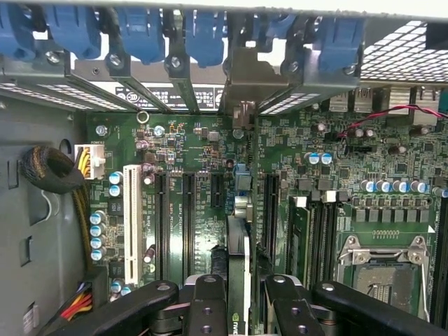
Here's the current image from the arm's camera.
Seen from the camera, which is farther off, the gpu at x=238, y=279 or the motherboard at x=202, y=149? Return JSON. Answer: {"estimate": "motherboard"}
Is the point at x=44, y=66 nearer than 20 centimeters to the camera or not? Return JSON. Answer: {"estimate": true}
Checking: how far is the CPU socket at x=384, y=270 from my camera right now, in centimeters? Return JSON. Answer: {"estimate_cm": 22.0}
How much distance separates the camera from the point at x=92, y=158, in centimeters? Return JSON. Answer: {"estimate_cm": 18.0}
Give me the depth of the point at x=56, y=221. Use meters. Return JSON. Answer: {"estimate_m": 0.175}
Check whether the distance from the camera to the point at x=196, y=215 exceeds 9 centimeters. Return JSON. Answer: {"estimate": true}
